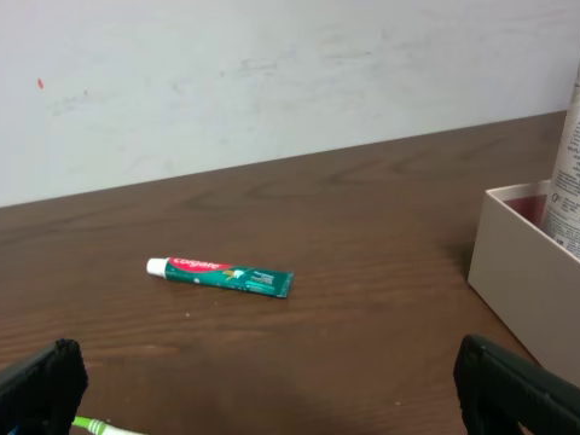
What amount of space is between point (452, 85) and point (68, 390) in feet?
2.186

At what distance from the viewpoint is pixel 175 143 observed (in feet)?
1.917

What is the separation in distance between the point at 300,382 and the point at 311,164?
375mm

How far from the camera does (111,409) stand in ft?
0.899

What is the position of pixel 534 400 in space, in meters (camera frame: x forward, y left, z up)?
(0.072, -0.043, -0.032)

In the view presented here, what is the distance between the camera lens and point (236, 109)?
57.8cm

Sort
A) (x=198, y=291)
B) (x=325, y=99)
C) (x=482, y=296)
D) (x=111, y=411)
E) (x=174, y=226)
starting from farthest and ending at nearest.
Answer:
(x=325, y=99) → (x=174, y=226) → (x=198, y=291) → (x=482, y=296) → (x=111, y=411)

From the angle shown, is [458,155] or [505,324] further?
[458,155]

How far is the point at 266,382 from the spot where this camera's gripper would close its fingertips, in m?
0.210

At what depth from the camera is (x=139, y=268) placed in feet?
1.363

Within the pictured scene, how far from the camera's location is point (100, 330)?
341mm

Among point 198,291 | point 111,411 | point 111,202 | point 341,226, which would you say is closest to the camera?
point 111,411

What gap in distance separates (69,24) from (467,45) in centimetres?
55.7

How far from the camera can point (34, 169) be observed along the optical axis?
55.9 cm

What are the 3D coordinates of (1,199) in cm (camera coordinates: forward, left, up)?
(57.2, 44.7, 2.7)

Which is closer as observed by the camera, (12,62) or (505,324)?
(505,324)

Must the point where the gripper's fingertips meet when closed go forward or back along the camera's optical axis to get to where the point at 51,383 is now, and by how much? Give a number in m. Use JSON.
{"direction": "back", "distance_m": 0.018}

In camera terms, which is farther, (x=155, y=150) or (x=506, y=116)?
(x=506, y=116)

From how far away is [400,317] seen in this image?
0.331 metres

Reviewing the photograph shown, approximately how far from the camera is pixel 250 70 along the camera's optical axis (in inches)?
21.82

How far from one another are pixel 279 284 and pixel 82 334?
7.24 inches

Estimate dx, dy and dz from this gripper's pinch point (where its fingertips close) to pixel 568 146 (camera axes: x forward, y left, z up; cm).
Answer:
(14.3, -16.9, 7.5)

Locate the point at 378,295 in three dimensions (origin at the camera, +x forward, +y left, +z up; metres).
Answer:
(0.355, -0.078, -0.069)

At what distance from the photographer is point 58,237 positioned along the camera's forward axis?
484 millimetres

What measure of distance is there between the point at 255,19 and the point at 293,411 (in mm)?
475

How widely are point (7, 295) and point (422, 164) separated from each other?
0.539 metres

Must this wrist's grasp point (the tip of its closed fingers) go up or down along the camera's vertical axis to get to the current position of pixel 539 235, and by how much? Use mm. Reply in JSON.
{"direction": "up", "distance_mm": 23}
